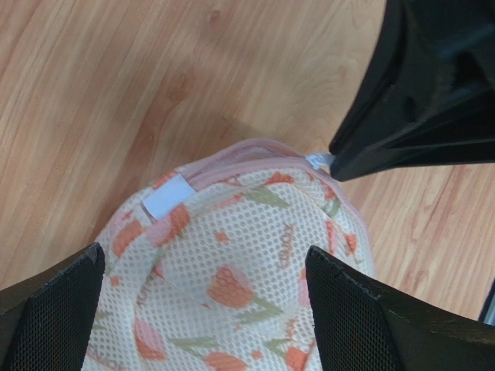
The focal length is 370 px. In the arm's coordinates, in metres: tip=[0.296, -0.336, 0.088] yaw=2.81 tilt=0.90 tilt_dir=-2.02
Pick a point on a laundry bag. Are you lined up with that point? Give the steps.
Laundry bag: pixel (202, 343)
Where the gripper would land if lowered straight down: (196, 251)
Error right in the picture: about 0.005 m
Error up in the picture: about -0.046 m
Picture right, in the arm's axes = (cos(yaw), sin(yaw)) = (cos(2.81), sin(2.81)) = (-0.946, 0.326)
Picture up, in the arm's axes = (-sin(yaw), cos(yaw)) = (-0.326, -0.946)
Move = error right * picture right + error up * picture up = 0.005 * (-0.946, 0.326) + (-0.046) * (-0.326, -0.946) = (0.010, 0.045) m
New position = tip + move = (0.296, -0.336) + (0.010, 0.045) = (0.306, -0.291) m
Distance to move = sqrt(0.010^2 + 0.045^2) = 0.046 m
Lined up (within 0.02 m)? 0.046 >= 0.02, so no
